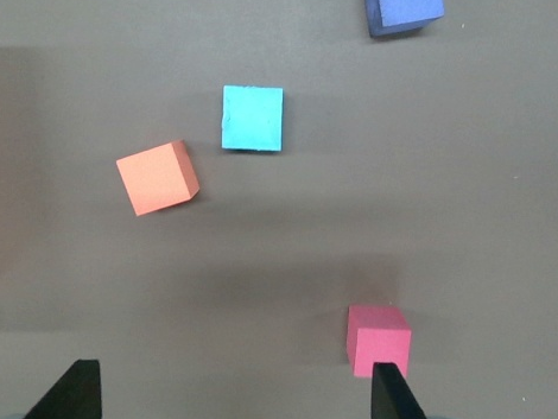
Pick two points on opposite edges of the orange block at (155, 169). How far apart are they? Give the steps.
Physical size ~ 5.8 cm
Edge pixels: (149, 150), (168, 205)
Size in pixels = sqrt((168 - 149)**2 + (205 - 150)**2) = 58 px
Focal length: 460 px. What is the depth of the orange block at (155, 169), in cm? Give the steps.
Depth = focal length * physical size / size in pixels = 460 * 5.8 / 58 = 46.0 cm
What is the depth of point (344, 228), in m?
0.53
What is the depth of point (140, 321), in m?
0.56
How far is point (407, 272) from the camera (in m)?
0.54
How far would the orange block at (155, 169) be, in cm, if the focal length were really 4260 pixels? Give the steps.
Depth = focal length * physical size / size in pixels = 4260 * 5.8 / 58 = 426.0 cm
